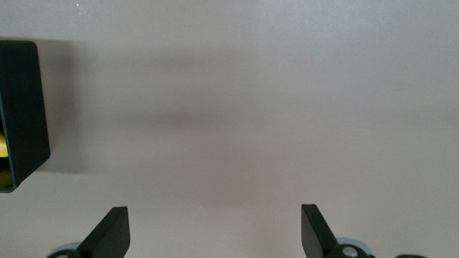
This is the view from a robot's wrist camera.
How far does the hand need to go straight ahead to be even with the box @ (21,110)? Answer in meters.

Looks like 0.305m.

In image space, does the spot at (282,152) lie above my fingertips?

Yes.

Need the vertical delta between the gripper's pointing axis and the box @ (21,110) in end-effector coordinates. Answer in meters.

Go 0.015m up.

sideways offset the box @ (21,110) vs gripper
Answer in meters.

Something like 0.326m to the left.

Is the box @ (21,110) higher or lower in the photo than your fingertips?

In the photo, the box @ (21,110) appears higher than the fingertips.

